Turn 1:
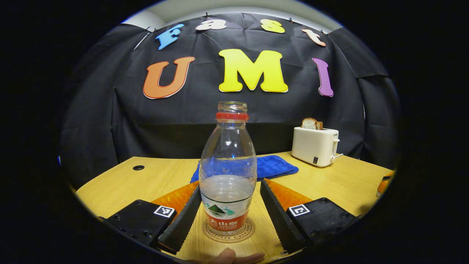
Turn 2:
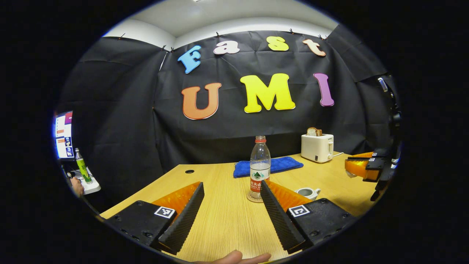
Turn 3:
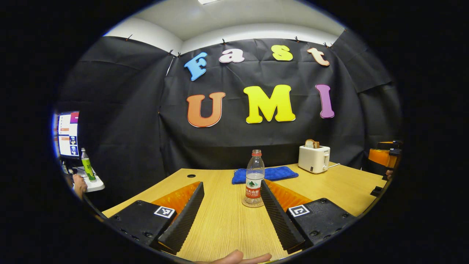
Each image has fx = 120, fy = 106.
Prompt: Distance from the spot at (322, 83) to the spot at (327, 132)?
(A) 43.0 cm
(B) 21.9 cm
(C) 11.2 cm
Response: A

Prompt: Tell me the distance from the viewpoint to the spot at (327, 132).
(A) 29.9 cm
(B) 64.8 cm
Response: B

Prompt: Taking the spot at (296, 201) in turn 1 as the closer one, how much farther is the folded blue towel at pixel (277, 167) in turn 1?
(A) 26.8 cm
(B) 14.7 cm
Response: A

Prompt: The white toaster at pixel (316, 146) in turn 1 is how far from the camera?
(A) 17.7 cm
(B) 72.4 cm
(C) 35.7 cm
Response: C

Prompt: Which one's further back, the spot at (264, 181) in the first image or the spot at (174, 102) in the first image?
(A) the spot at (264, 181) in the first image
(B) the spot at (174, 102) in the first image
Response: B

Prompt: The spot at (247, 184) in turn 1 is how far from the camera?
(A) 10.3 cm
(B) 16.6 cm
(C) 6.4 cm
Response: A

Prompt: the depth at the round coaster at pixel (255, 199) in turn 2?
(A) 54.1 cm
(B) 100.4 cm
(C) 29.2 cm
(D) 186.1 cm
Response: C

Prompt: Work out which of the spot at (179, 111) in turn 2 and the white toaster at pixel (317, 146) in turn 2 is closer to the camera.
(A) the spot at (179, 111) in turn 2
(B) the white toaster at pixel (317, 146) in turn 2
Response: B

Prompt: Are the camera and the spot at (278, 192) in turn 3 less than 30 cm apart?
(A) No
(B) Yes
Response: B

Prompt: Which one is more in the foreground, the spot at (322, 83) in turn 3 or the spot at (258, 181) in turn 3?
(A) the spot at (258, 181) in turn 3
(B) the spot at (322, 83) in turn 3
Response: A

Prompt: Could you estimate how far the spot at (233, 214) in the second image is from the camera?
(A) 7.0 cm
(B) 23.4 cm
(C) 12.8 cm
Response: B

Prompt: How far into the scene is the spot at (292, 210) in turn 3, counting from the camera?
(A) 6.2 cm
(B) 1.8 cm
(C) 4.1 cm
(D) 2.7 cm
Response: A

